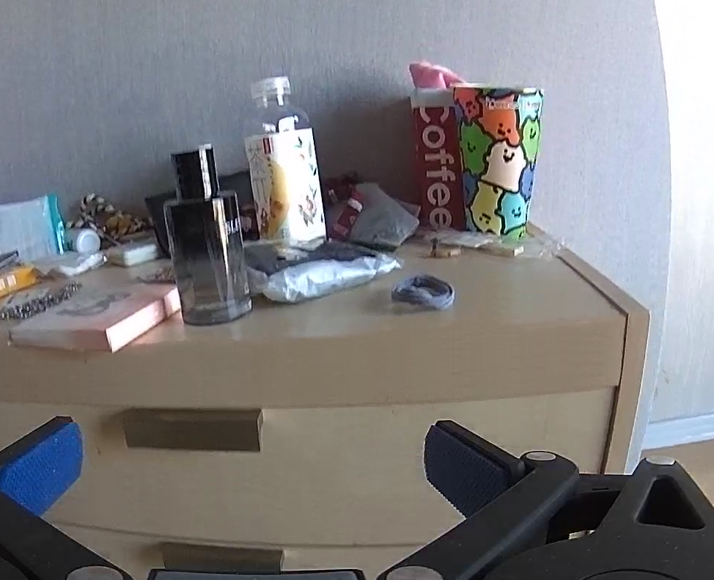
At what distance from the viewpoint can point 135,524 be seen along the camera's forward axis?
1.231 feet

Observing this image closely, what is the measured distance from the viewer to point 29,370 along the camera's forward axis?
34.1 cm

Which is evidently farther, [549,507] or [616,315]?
[616,315]

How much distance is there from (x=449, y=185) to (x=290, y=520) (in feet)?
1.19

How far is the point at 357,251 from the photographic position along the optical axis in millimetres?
427

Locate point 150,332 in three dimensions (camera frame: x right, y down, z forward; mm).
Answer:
(-139, 29, 350)

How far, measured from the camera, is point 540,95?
18.28 inches

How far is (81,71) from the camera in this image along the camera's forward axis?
652 mm

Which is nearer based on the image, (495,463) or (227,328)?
(495,463)

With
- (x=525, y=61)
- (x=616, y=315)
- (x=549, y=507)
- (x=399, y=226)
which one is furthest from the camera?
(x=525, y=61)

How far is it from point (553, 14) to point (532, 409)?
0.53 m

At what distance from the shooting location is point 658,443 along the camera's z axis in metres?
1.03

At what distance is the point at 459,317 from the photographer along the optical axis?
1.101 feet

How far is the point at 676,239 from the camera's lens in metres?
0.89

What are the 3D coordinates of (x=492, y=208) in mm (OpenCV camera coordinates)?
(130, -75, 501)

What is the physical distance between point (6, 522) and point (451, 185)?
54.0 cm

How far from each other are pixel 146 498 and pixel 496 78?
60.2cm

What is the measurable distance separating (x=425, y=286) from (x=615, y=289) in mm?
139

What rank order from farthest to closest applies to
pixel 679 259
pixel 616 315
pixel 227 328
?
pixel 679 259 → pixel 227 328 → pixel 616 315

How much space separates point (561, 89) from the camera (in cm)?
63.5

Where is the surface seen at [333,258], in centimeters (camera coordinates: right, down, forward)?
(-1.7, -2.3, 40.4)

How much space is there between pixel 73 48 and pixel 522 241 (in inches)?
25.12

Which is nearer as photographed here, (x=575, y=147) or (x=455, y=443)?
(x=455, y=443)
